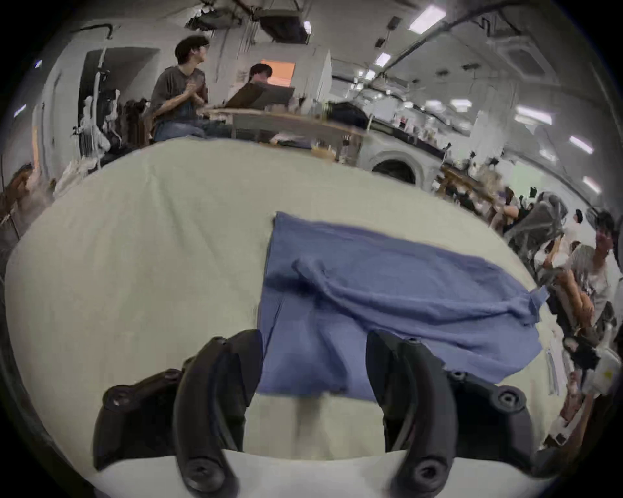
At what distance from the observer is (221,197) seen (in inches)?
12.06

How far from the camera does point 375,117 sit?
879 millimetres

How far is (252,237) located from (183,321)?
14.2cm

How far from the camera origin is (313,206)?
1.168 feet

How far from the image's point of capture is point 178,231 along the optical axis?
0.215 metres

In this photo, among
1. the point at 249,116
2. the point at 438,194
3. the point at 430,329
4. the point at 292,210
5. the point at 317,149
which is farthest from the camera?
the point at 317,149

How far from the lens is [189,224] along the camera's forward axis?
0.760 ft

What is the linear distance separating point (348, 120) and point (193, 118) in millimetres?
996

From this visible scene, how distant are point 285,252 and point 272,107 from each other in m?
1.163

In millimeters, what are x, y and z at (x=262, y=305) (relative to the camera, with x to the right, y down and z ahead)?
(-49, 56, 175)

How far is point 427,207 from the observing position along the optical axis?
2.004 ft

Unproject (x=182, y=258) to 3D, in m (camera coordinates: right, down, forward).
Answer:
(-0.154, 0.011, 0.186)

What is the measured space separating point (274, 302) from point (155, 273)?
0.143 m

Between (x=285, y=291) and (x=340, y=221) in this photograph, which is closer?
(x=285, y=291)

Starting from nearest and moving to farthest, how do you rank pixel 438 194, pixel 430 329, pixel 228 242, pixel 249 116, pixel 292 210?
pixel 430 329
pixel 228 242
pixel 292 210
pixel 249 116
pixel 438 194

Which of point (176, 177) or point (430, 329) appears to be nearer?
point (430, 329)

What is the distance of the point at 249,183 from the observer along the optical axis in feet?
1.246

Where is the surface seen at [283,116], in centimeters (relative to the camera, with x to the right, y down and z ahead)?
(-14.8, -70.5, 80.5)

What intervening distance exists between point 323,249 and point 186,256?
0.181 meters

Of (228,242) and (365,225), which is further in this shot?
(365,225)

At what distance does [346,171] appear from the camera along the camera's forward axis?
2.200ft

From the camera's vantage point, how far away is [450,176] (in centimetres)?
101.7

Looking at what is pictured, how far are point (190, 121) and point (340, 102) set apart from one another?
97.4 centimetres
